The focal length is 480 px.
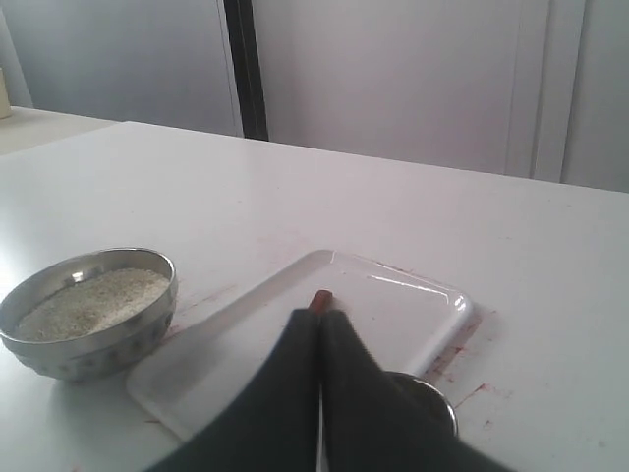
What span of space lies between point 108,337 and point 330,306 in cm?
19.6

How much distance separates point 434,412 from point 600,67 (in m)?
0.959

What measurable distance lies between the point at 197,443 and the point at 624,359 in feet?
1.312

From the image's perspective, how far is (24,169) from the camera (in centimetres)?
97.9

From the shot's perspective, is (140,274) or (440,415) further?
(140,274)

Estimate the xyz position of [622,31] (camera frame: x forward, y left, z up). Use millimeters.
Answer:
(919, -583, 345)

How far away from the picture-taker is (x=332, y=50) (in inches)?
51.31

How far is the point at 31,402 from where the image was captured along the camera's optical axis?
38.2cm

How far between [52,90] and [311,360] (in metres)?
2.508

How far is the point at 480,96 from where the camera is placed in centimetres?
112.4

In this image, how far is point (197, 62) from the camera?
61.86 inches

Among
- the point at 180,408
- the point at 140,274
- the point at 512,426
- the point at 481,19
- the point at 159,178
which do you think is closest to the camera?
the point at 512,426

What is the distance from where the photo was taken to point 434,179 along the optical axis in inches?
28.96

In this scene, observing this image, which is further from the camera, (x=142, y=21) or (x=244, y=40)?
(x=142, y=21)

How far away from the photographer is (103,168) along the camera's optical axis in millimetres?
938

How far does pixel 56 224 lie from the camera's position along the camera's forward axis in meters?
0.706

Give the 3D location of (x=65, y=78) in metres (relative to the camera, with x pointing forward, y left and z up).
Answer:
(2.112, 1.072, 0.591)

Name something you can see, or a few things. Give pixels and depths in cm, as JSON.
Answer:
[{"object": "tray", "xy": [393, 305], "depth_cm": 45.4}]
